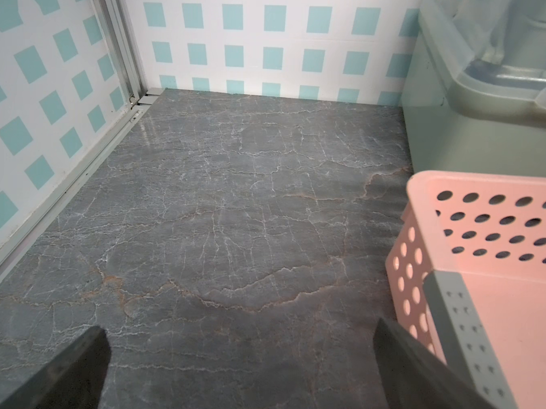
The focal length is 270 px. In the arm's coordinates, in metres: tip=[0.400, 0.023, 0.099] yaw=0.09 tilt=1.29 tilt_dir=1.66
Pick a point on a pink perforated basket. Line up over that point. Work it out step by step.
Pink perforated basket: at (528, 236)
Spot straight below the gripper: (245, 405)
Gap right in the image ≈ 0.186 m
Gap up in the image ≈ 0.074 m
Image right, in the arm's axes = (cos(yaw), sin(yaw)) = (cos(0.09), sin(0.09)) = (0.996, 0.090)
Image up, in the arm's axes = (-sin(yaw), cos(yaw)) = (-0.090, 0.996)
Move = gap right × image right + gap up × image up = 0.186 × (0.996, 0.090) + 0.074 × (-0.090, 0.996) = (0.179, 0.090) m
New position = tip + move = (0.400, 0.023) + (0.179, 0.090) = (0.579, 0.113) m
Distance to move = √(0.179² + 0.090²) = 0.200 m
Lined up to begin with (within 0.02 m)? 0.200 ≥ 0.02, so no
